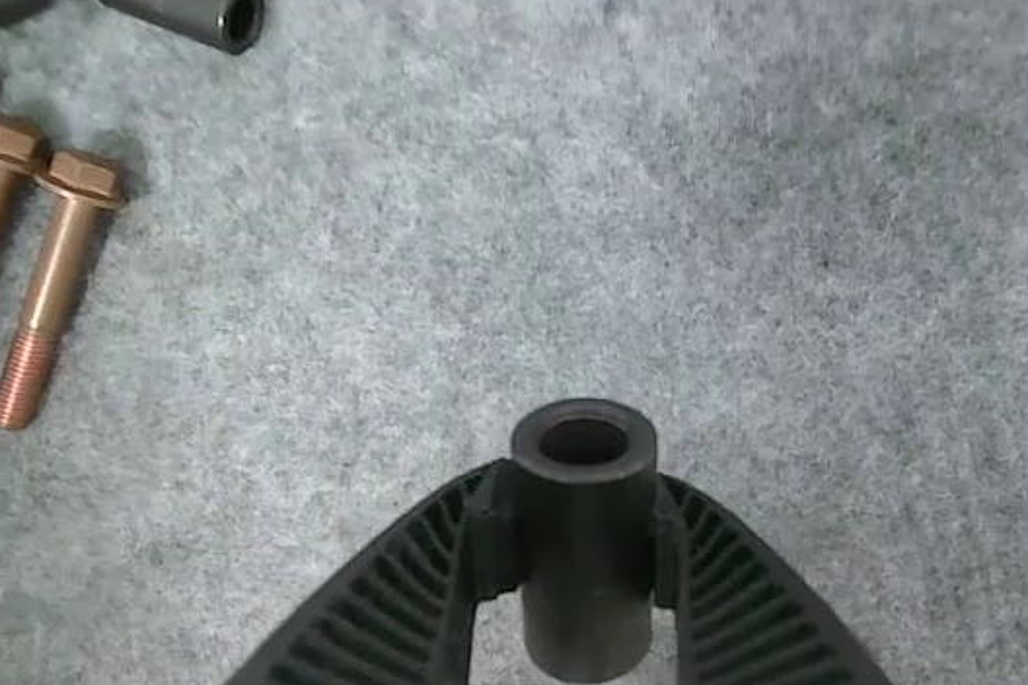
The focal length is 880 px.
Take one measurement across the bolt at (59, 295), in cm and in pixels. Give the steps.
Physical size ≈ 7.0 cm
Endpoints: (36, 413), (87, 155)
Size in the image = √((87 − 36)² + (413 − 155)²) = 263 px
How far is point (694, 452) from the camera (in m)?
0.224
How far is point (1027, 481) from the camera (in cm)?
22.1
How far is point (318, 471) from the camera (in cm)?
23.0
